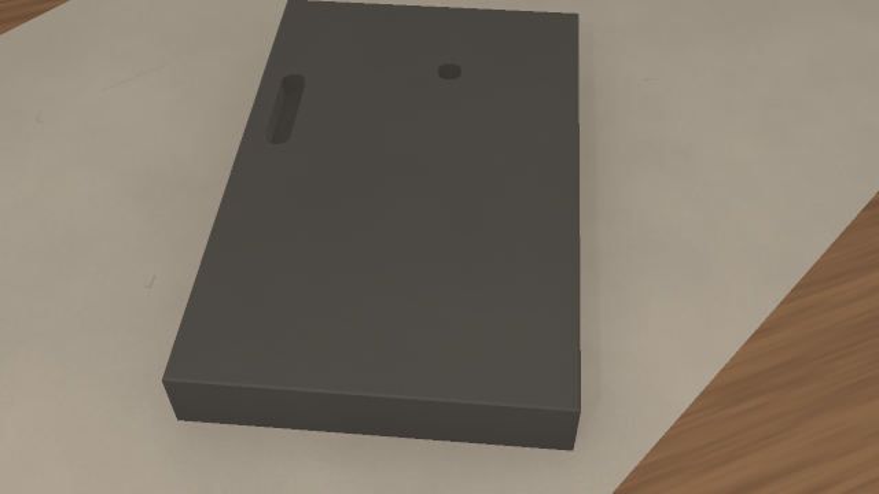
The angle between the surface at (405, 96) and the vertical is 90°.
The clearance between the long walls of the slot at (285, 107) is 0.7 cm.
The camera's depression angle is 49°.
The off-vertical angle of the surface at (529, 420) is 0°.
